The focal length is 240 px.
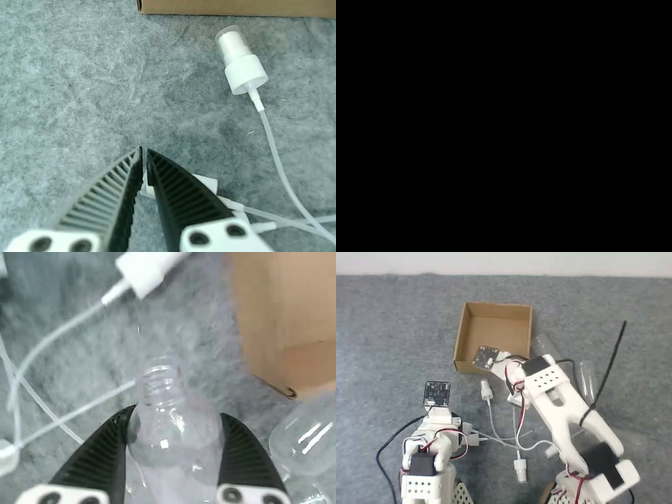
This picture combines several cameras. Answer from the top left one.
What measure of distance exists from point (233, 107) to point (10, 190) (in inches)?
6.98

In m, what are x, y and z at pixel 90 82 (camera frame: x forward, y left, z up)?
(0.189, 0.062, 0.036)

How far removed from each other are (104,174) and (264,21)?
0.178 meters

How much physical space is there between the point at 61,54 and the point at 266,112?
0.562 feet

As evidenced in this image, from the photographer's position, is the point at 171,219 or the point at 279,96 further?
the point at 279,96

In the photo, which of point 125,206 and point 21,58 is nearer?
point 125,206

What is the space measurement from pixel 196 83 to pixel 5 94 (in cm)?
15.2

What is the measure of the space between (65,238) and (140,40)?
16.3 centimetres

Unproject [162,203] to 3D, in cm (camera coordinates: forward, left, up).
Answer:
(10.1, 0.3, -3.2)

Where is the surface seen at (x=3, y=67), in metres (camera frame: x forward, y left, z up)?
(0.194, 0.134, 0.050)

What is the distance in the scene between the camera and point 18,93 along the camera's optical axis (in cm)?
18.9

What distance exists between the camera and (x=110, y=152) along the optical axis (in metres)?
0.177

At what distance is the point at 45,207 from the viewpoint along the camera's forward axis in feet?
0.559

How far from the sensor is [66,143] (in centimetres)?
18.0

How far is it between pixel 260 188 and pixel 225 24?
0.133 meters

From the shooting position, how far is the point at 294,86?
0.612 feet

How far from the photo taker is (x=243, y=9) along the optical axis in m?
0.188

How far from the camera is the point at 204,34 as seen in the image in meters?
0.195

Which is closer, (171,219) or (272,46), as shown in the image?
(171,219)

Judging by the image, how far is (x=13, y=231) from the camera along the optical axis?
165 millimetres

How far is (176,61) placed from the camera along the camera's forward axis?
192mm
